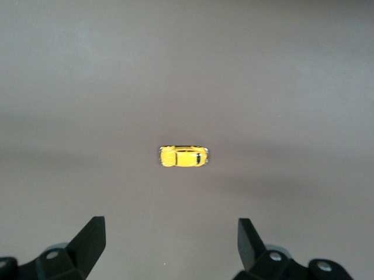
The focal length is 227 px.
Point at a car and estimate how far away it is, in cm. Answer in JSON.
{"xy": [184, 157], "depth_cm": 49.9}
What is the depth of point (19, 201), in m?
0.560
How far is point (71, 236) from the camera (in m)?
0.583
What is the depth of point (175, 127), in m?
0.519
